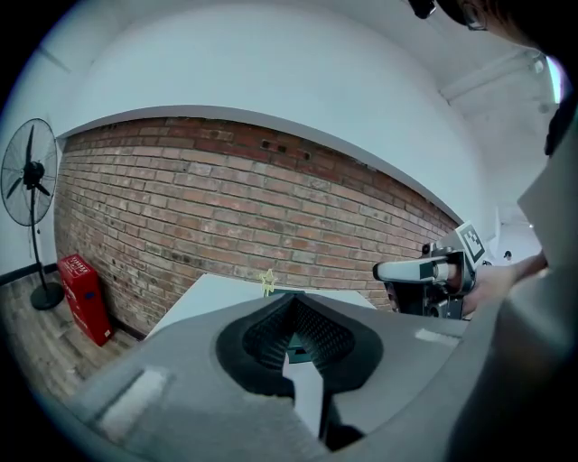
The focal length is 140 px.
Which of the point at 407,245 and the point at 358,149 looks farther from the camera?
the point at 407,245

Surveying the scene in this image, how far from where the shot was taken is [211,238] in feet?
1.796

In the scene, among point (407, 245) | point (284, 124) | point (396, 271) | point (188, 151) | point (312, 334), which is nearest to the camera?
point (312, 334)

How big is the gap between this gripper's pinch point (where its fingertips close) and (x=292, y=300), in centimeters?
1.4

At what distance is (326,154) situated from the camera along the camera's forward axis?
1.951 ft

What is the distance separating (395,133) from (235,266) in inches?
39.55

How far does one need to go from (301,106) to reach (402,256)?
1.014 m

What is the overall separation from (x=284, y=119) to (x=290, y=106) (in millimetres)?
68

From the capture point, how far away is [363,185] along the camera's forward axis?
0.644 metres

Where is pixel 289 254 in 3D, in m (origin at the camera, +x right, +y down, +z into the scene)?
(-0.004, 0.117, 0.614)

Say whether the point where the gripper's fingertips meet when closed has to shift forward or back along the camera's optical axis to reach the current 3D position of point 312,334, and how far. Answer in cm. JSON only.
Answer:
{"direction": "back", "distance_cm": 3.4}

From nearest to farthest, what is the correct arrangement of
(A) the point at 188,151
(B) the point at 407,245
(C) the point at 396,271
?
(C) the point at 396,271
(A) the point at 188,151
(B) the point at 407,245

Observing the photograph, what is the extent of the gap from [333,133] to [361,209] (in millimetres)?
393

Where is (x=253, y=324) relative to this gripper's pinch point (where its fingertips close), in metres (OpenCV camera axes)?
(-0.026, -0.006, -0.052)

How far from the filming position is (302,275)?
636mm

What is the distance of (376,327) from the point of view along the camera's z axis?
0.050m

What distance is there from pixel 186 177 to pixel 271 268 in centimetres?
56.7

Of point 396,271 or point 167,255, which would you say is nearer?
point 396,271

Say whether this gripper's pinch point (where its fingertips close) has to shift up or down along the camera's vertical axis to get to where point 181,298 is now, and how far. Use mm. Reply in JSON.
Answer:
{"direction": "down", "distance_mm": 173}

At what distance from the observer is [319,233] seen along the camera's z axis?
62.8cm

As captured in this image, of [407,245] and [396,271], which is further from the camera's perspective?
[407,245]

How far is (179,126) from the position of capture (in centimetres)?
45.6

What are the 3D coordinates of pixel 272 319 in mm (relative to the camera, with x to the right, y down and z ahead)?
(-11, 54, 72)

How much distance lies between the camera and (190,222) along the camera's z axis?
0.523 m

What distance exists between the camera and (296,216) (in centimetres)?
60.2

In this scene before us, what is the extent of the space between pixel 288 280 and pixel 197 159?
69.9 cm

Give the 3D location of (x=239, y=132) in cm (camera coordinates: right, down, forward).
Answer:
(-22.7, -43.7, 51.6)
